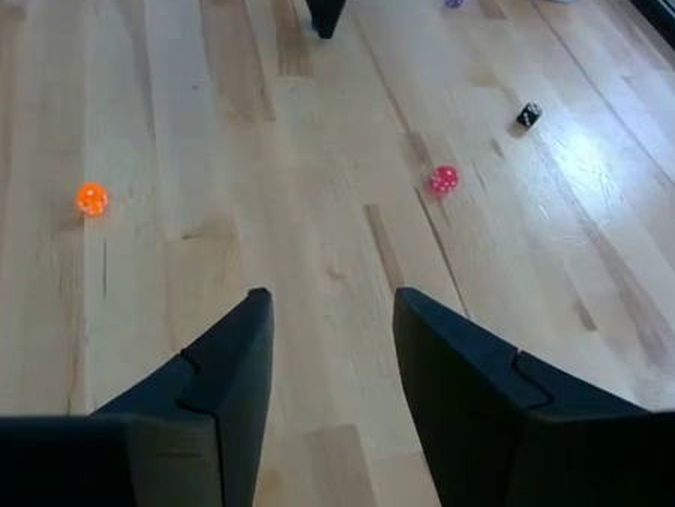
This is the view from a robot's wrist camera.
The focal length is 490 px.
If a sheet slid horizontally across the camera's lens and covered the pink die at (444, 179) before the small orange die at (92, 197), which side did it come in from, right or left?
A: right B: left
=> A
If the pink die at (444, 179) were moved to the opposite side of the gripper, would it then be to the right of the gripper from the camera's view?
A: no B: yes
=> A
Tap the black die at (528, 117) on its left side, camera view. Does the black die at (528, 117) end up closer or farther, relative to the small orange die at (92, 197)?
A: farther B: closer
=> A
